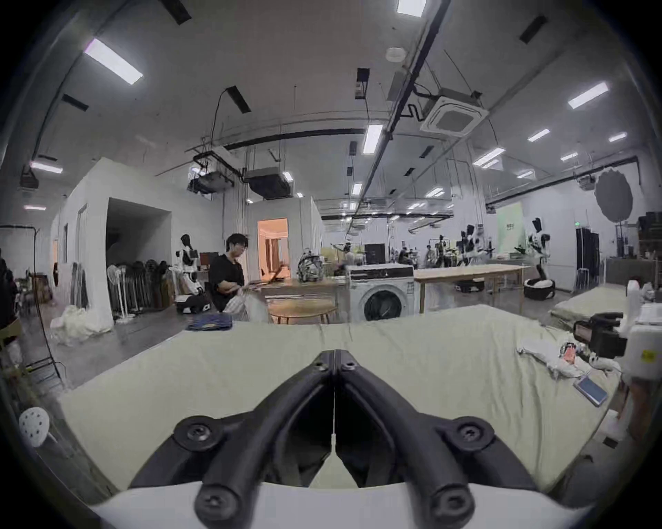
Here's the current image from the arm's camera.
What's the distance from my viewpoint to the spot at pixel column 158, row 272? Use metres. Just the number.
3.35
How far back from the lens is the spot at pixel column 228, row 284? Use metres. Just the number.
1.72
Is distance camera to the spot at pixel column 421, row 377 smaller than 1.3 m? Return a boolean.
true
For the log: distance between the spot at pixel column 237, row 224 and the spot at pixel column 227, row 268? Use metres. Just the number.
4.80
For this image, determine the depth of the spot at pixel column 479, row 168. Use metres. Just the number.
5.47
how far away is the spot at pixel column 173, row 318 from the camera in this shot
Use metres. Just the number.
2.85
From where the camera sits, does the spot at pixel column 227, row 268 lie nearer than the spot at pixel column 237, row 224? Return a boolean.
true
